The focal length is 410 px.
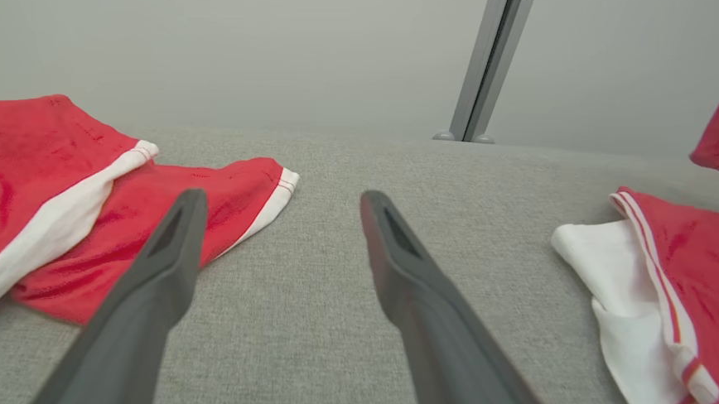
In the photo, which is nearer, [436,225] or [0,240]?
[0,240]

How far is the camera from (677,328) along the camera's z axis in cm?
22.0

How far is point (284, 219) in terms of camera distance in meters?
0.275

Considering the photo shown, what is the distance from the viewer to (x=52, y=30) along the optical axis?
56.1 cm

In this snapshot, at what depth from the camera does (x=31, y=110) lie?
0.718ft

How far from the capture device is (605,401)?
0.208 metres

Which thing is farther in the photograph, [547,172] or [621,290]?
[547,172]

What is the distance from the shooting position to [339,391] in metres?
0.186

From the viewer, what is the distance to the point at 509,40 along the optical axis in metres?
0.661

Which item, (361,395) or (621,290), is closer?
(361,395)

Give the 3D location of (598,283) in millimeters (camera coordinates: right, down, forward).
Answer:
(136, 47, 259)

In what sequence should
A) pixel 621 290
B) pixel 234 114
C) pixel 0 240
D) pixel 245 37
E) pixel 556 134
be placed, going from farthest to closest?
1. pixel 556 134
2. pixel 234 114
3. pixel 245 37
4. pixel 621 290
5. pixel 0 240

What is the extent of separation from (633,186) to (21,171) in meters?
0.480

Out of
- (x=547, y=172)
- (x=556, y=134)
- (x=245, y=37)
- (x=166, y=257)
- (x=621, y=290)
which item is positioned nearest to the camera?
(x=166, y=257)

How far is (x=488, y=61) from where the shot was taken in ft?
2.276

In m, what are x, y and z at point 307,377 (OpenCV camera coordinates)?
(-0.024, 0.080, 0.189)

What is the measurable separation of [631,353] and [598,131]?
2.115ft

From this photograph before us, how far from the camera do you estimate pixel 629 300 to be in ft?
0.824

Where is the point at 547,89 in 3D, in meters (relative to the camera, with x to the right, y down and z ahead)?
(0.307, -0.187, 0.712)

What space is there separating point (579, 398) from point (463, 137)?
59.7cm

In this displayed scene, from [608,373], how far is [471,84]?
0.559 metres

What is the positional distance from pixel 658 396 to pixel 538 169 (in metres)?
0.233

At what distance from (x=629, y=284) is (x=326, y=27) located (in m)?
0.518
